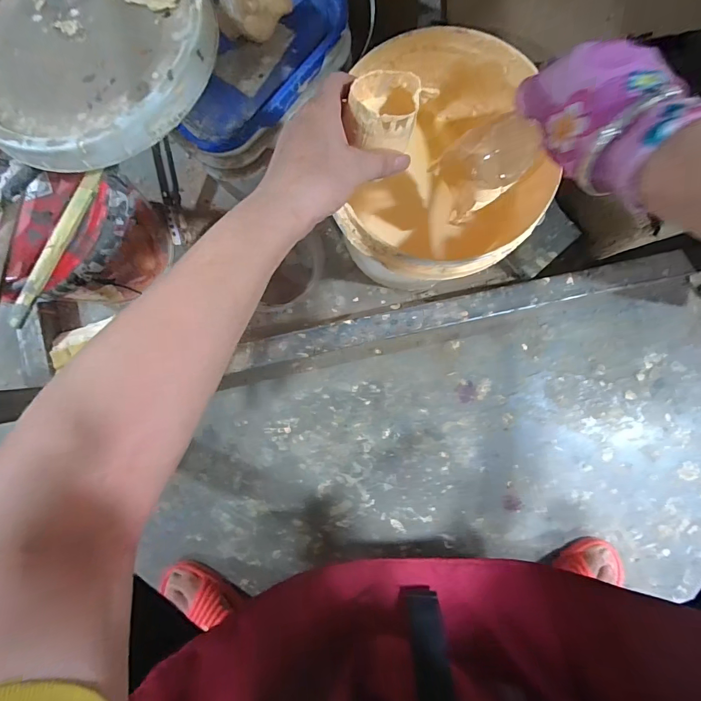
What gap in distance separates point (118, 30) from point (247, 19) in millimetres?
110

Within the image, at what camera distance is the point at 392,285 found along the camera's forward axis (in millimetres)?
567

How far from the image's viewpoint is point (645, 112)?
216mm

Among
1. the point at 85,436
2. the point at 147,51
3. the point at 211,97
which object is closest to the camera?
the point at 85,436

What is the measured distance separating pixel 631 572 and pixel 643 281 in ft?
1.378

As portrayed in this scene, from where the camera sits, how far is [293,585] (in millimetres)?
369

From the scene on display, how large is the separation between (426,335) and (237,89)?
377 mm

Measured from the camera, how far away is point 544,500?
22.18 inches

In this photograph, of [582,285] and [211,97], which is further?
[582,285]

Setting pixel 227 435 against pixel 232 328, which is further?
pixel 227 435

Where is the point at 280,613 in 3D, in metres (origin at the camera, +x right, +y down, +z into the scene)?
(-0.063, 0.237, 0.347)

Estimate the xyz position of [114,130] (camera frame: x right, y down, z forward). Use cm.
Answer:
(-18.4, -17.2, 30.2)

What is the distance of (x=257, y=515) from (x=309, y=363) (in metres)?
0.232

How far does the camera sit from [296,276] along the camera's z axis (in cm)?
57.0

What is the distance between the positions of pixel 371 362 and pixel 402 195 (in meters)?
0.240

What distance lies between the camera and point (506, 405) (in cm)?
57.2

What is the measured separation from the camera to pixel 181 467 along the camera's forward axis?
1.814 ft

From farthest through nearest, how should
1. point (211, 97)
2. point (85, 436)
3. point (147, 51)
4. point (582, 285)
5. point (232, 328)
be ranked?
point (582, 285)
point (211, 97)
point (147, 51)
point (232, 328)
point (85, 436)

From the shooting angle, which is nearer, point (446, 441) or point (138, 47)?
point (138, 47)

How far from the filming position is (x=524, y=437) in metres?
0.569

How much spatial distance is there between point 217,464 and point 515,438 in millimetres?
435

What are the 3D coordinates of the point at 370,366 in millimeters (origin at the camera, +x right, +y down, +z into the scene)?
(30, 24, 590)

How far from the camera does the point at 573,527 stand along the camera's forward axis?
0.558 m
